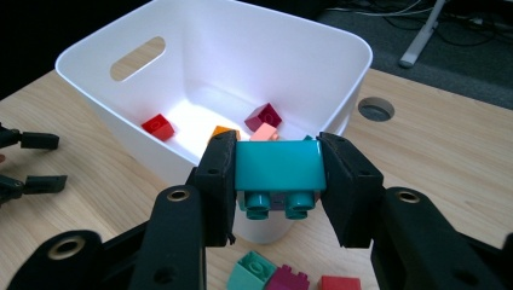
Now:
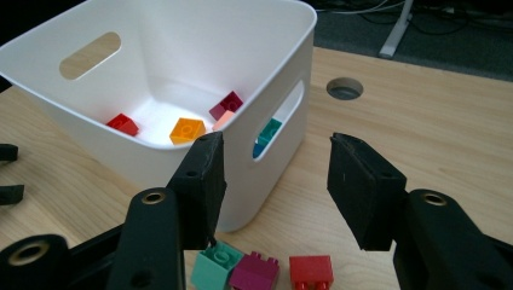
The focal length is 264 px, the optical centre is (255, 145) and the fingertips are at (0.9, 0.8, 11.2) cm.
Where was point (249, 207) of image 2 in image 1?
[283, 222]
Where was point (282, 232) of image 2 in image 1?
[311, 248]
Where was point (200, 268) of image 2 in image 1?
[236, 277]
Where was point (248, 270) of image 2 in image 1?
[280, 282]
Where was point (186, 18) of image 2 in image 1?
[232, 30]
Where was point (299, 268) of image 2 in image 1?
[330, 287]
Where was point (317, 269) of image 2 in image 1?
[347, 289]
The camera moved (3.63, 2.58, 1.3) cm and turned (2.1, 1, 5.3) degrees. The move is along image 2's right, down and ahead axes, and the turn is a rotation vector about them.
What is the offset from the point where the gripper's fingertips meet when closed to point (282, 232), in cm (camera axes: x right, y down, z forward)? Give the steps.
Same point in image 1: (311, 248)
Lens distortion: small
Corrected for the turn = (311, 248) rotated by (-2.1, -1, -5.3) degrees = (317, 253)
Shift in x = 317 − 282 = 35 px
Pixels from centre = 317 − 255 = 62 px
Depth = (focal length × move right − pixels from centre × move ahead) ÷ shift = (264 × 3.63 − 62 × 1.3) ÷ 35 = (958.32 − 80.6) ÷ 35 = 877.72 ÷ 35 = 25.1 cm
Right of the camera = (x − centre x) × depth ÷ focal length = (282 − 255) × 25.1 ÷ 264 = 2.6 cm
Down from the camera = (y − centre y) × depth ÷ focal length = (232 − 145) × 25.1 ÷ 264 = 8.3 cm
Offset = (right, down, depth) − fingertips = (2.6, 8.3, 25.1) − (0.9, 0.8, 11.2) = (1.7, 7.5, 13.9) cm
Would the fingertips close on that exact spot? no
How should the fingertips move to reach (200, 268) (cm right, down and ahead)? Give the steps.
Same point in image 1: (236, 277)
Lens distortion: small
Corrected for the turn = (236, 277) rotated by (-2.1, -1, -5.3) degrees = (244, 291)
Shift in x = 244 − 200 = 44 px
Pixels from centre = 244 − 255 = -11 px
Depth = (focal length × move right − pixels from centre × move ahead) ÷ shift = (264 × 3.63 − (-11) × 1.3) ÷ 44 = (958.32 − (-14.3)) ÷ 44 = 972.62 ÷ 44 = 22.1 cm
Right of the camera = (x − centre x) × depth ÷ focal length = (200 − 255) × 22.1 ÷ 264 = -4.6 cm
Down from the camera = (y − centre y) × depth ÷ focal length = (268 − 145) × 22.1 ÷ 264 = 10.3 cm
Offset = (right, down, depth) − fingertips = (-4.6, 10.3, 22.1) − (0.9, 0.8, 11.2) = (-5.5, 9.5, 10.9) cm
Would the fingertips close on that exact spot? no
